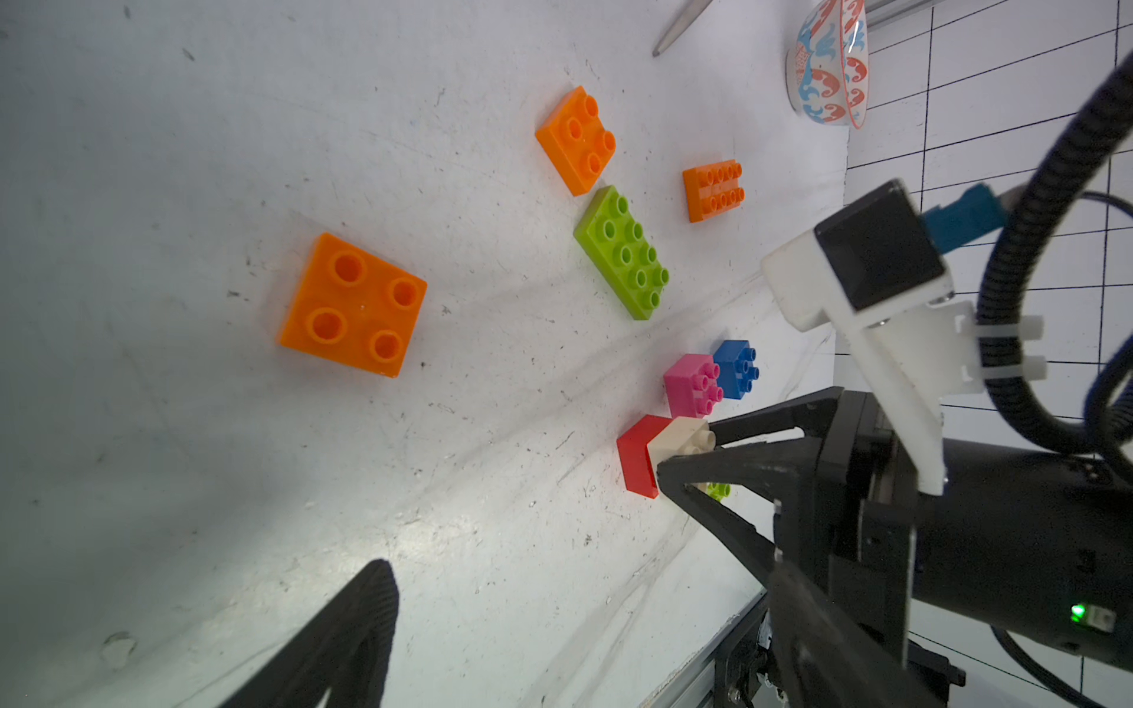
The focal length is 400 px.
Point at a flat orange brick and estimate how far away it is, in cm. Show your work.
Location: (354, 304)
Opposite edges: (335, 361), (377, 257)
Span in the image = sqrt((377 - 335)**2 + (361 - 257)**2) = 112 px
True span ~ 3.1 cm
Depth = focal length * true span / span in the image = 400 * 3.1 / 112 = 11.1 cm
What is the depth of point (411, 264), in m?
0.135
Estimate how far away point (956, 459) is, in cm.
14.5
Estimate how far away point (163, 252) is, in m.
0.093
